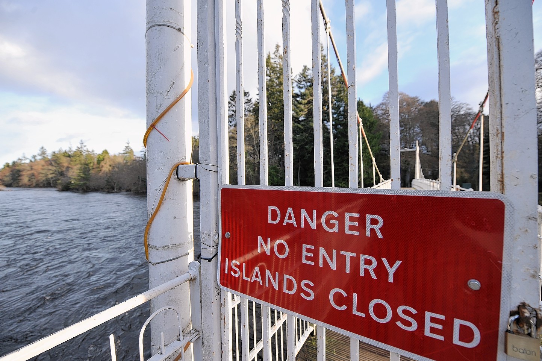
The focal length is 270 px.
- the wire tie at 171,27 / the word danger larger: The word danger.
- the wire tie at 171,27 camera range: 71 cm.
